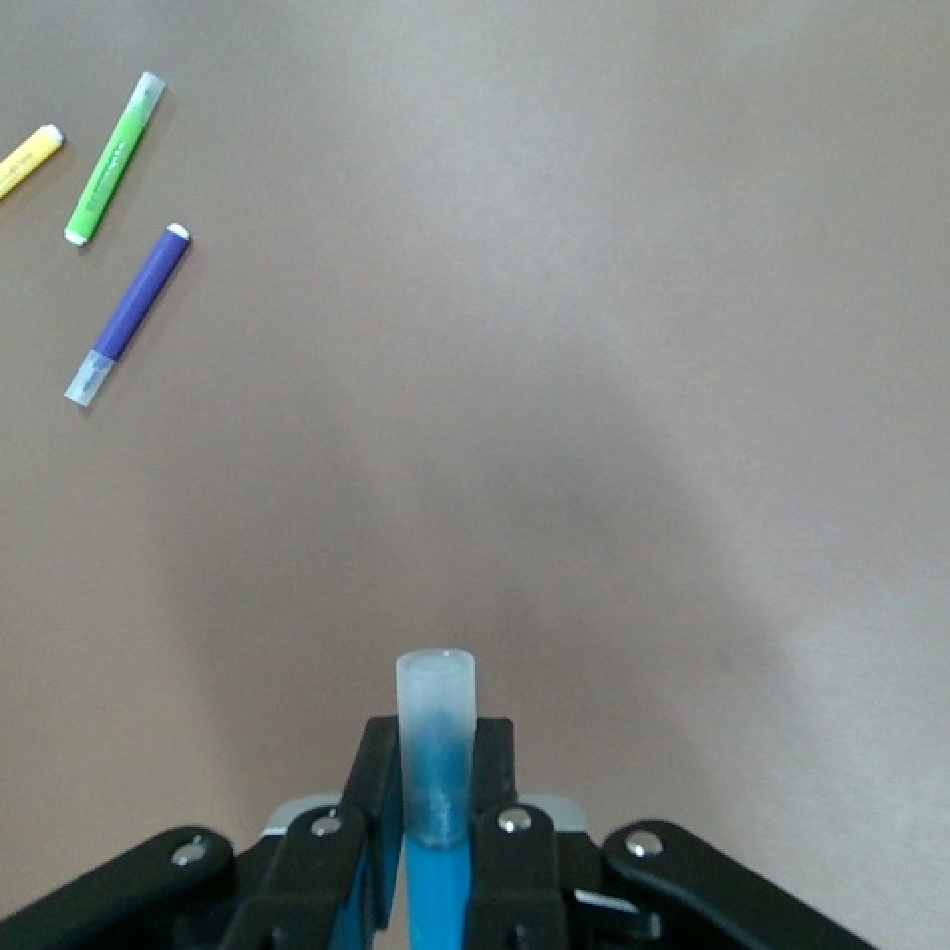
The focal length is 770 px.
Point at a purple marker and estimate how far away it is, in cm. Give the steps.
Location: (173, 243)
Endpoints: (75, 403), (183, 227)
Apparent size = √((183 - 75)² + (403 - 227)²) = 206 px
Real size ≈ 13.2 cm
Depth = focal length · real size / apparent size = 770 · 13.2 / 206 = 49.3 cm
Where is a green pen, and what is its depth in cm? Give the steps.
Location: (84, 219)
Endpoints: (73, 242), (156, 77)
Apparent size = √((156 - 73)² + (242 - 77)²) = 185 px
Real size ≈ 13.3 cm
Depth = focal length · real size / apparent size = 770 · 13.3 / 185 = 55.4 cm
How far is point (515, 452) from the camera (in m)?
0.397
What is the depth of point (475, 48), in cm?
46.8
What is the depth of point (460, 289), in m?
0.431
